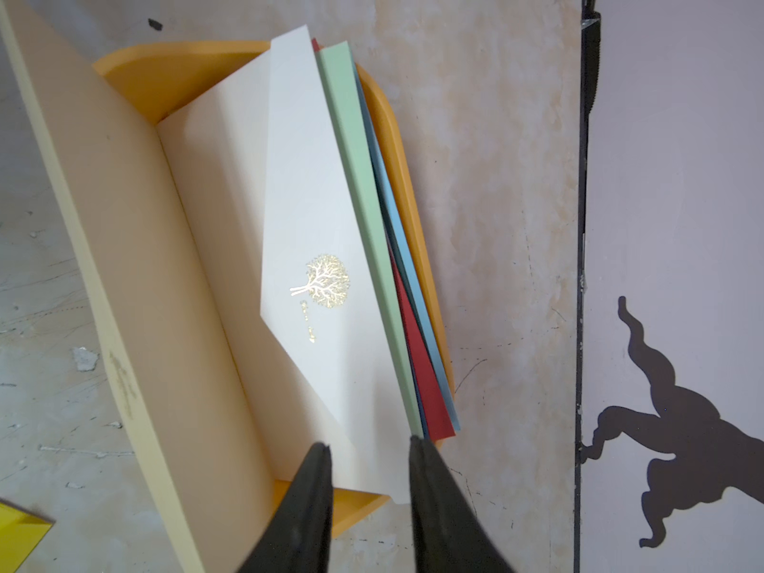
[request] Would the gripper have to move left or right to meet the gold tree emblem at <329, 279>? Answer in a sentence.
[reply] To center on the gold tree emblem at <329, 279>, the arm must translate left.
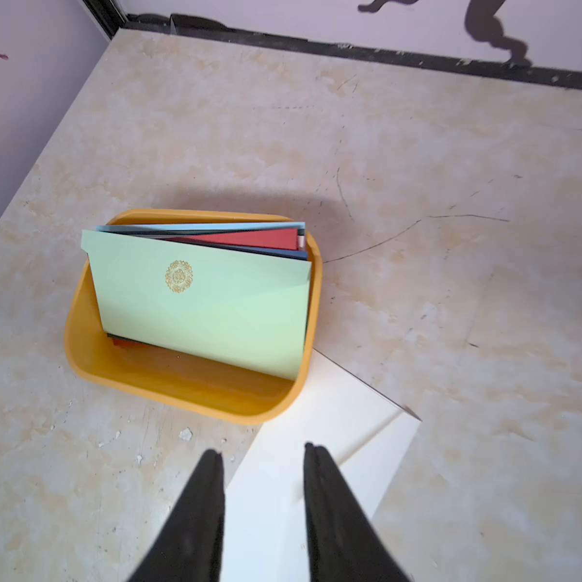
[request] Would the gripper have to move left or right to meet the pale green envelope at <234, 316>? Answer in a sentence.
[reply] To center on the pale green envelope at <234, 316>, the arm must translate left.
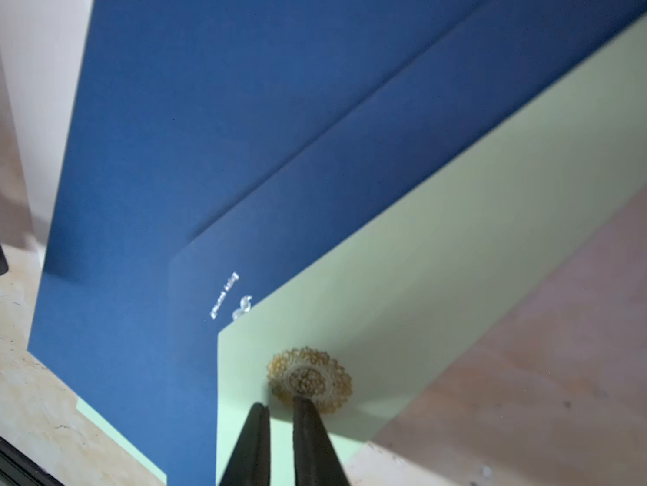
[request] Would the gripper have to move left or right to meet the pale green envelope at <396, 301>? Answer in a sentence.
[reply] To center on the pale green envelope at <396, 301>, the arm must translate right.
